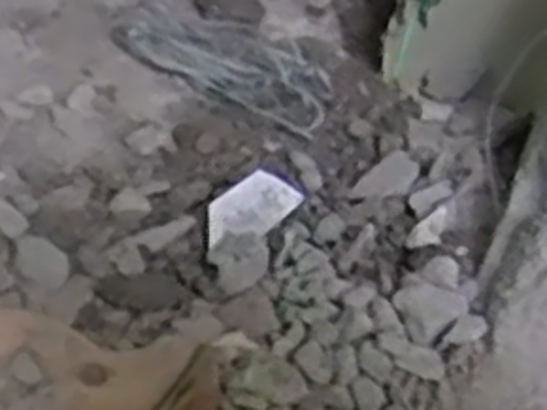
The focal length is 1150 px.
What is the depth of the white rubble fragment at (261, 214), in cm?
63.6
